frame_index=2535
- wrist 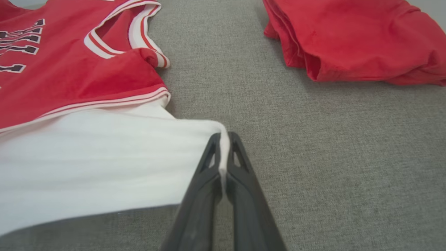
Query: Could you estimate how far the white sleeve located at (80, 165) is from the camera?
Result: 0.146m.
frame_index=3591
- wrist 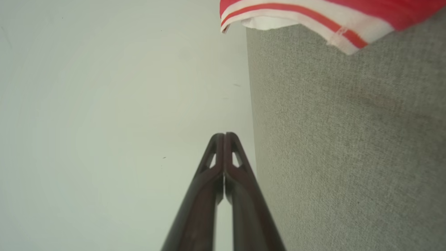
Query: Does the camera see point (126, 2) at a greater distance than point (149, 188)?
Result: no
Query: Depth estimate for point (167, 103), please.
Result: 0.530m.
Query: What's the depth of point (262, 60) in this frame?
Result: I'd estimate 0.289m.
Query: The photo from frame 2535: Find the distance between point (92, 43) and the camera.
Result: About 0.231m from the camera.
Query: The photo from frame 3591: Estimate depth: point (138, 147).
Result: Close to 0.560m.
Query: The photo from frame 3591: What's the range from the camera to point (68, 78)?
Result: Estimated at 0.485m.
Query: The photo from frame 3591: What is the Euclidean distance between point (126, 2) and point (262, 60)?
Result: It comes to 0.322m.
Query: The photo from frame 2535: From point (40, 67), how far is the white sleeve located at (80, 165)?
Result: It comes to 0.139m.
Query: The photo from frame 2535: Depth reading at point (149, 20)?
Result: It's about 0.269m away.
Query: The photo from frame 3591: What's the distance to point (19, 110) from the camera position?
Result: Estimated at 0.490m.
